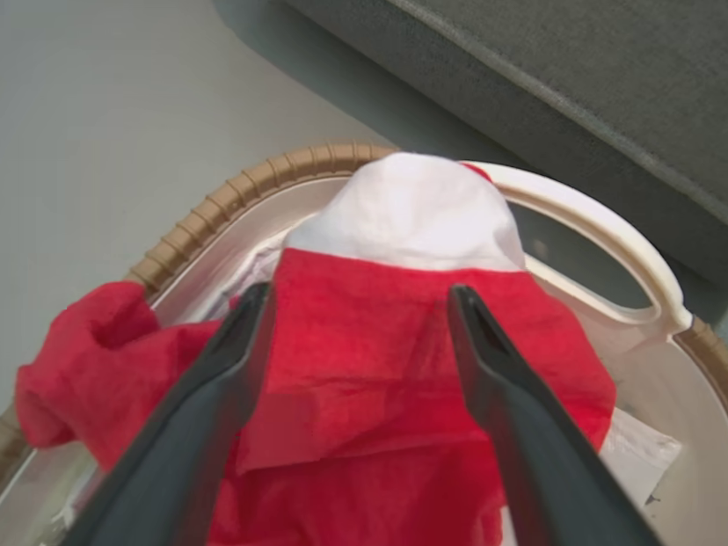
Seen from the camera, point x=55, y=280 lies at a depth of 10.4 inches.
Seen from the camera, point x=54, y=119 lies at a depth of 11.8 inches.
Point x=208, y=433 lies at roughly 2.7 inches from the camera.
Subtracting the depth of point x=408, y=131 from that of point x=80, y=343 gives -10.3 inches.
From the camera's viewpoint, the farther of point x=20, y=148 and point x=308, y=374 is point x=20, y=148.
